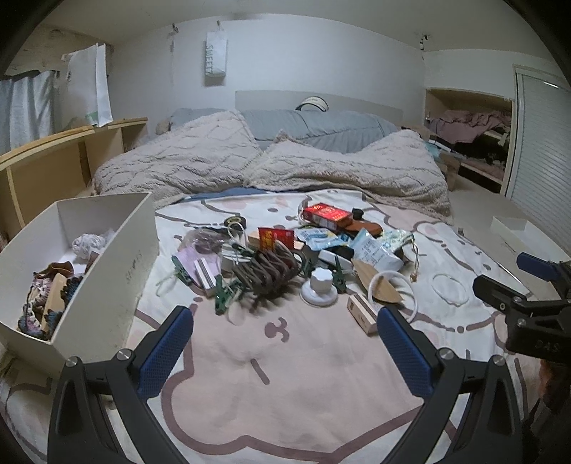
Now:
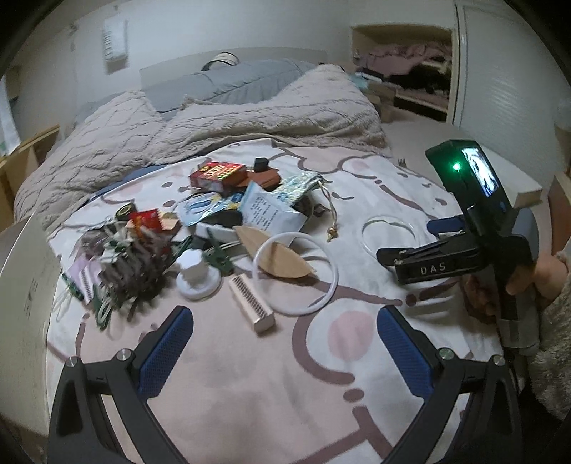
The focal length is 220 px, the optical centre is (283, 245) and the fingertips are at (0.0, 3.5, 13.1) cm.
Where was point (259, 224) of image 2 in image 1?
[368, 261]
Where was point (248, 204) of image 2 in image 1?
[360, 245]
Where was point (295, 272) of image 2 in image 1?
[391, 299]
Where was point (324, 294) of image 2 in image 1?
[408, 316]
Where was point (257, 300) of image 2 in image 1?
[372, 311]
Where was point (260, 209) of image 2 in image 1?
[370, 250]
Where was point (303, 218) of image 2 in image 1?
[401, 263]
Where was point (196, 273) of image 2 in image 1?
[326, 286]
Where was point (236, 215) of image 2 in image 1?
[350, 251]
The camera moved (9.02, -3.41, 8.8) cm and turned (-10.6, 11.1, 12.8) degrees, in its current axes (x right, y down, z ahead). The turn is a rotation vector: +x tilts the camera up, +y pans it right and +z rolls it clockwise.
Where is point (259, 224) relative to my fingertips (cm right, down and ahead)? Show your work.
Match in image 1: (368, 261)
Lens distortion: too large to triangulate
Depth by eye ≈ 24.9 cm
Right of the camera = (x - centre x) * depth / focal length = (259 - 283) * 24.9 / 220 = -2.7 cm
Down from the camera = (y - centre y) * depth / focal length = (224 - 245) * 24.9 / 220 = -2.4 cm
From the fingertips = (right, down, depth) - fingertips = (-2.7, -2.4, 24.9) - (0.0, 3.5, 13.1) = (-2.7, -5.9, 11.8) cm
Would closing now pinch that exact spot? no
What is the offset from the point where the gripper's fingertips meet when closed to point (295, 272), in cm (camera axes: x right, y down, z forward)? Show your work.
Match in image 1: (391, 299)
Lens distortion: too large to triangulate
Depth by eye ≈ 21.2 cm
Right of the camera = (x - centre x) * depth / focal length = (295 - 283) * 21.2 / 220 = 1.2 cm
Down from the camera = (y - centre y) * depth / focal length = (272 - 245) * 21.2 / 220 = 2.6 cm
From the fingertips = (right, down, depth) - fingertips = (1.2, 2.6, 21.2) - (0.0, 3.5, 13.1) = (1.2, -0.9, 8.1) cm
Would closing now pinch that exact spot? no
